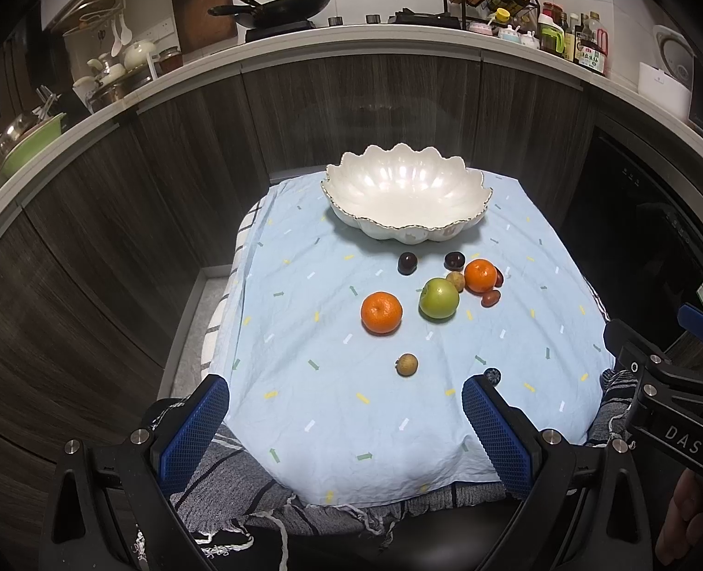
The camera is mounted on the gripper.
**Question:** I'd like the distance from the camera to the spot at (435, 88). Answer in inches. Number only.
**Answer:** 22.1

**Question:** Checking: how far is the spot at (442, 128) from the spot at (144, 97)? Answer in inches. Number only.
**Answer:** 32.1

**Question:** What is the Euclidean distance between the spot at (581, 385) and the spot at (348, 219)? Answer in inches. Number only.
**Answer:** 15.5

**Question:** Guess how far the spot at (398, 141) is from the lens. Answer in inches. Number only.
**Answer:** 26.9

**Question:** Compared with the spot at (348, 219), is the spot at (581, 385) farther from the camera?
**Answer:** no

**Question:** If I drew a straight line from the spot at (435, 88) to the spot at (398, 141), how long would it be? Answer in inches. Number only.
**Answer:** 7.1

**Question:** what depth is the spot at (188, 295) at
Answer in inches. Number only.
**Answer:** 36.3

